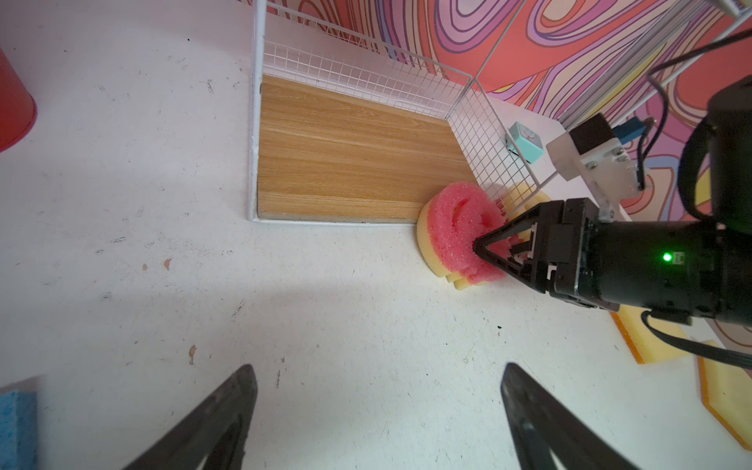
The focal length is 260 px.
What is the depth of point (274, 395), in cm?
17.5
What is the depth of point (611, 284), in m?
0.182
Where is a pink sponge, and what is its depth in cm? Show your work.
Pixel: (460, 214)
Opposite edges: (461, 182), (461, 288)
Size in the image = 288 - 182 = 106 px
Real size ~ 10.5 cm
Depth = focal length * real size / size in the image = 260 * 10.5 / 106 = 25.8 cm
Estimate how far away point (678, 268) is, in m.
0.155
